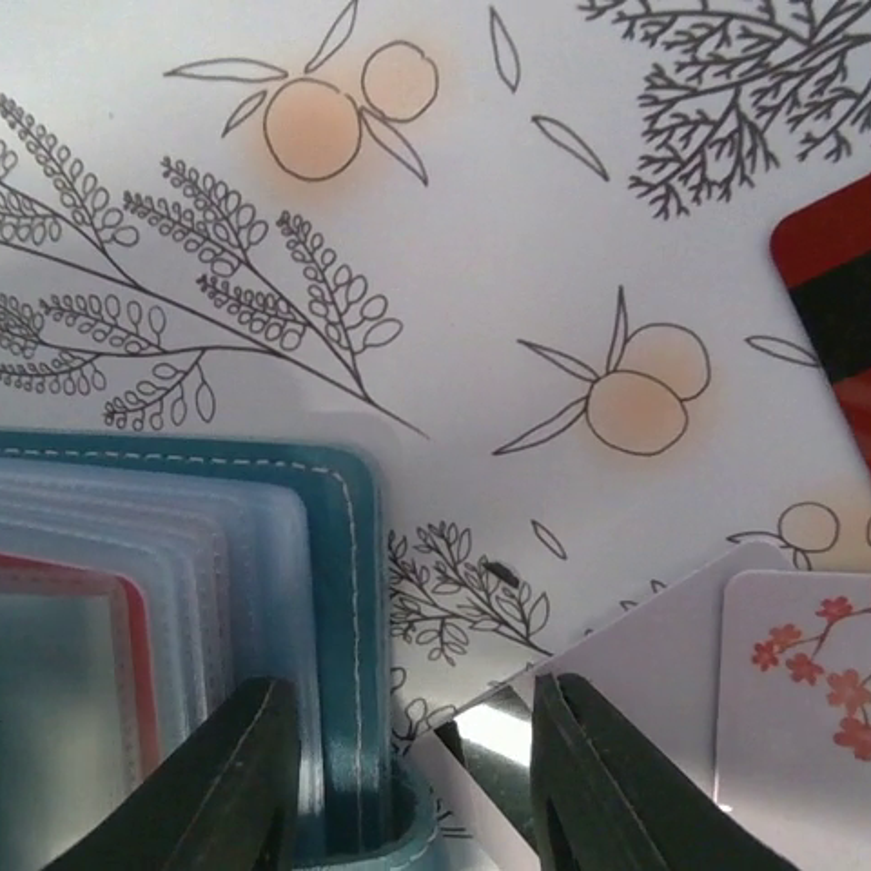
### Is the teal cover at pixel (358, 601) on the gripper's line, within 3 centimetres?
Yes

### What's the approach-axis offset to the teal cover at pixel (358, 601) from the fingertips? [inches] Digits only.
0.3

